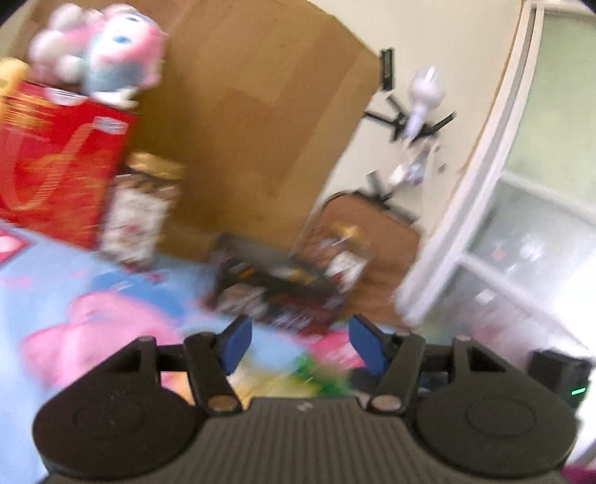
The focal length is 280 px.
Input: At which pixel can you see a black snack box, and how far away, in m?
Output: column 276, row 294, 0.380m
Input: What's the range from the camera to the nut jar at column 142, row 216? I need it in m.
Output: About 0.325m.
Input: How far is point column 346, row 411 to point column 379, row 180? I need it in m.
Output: About 0.646m.
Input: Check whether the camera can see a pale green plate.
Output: No.
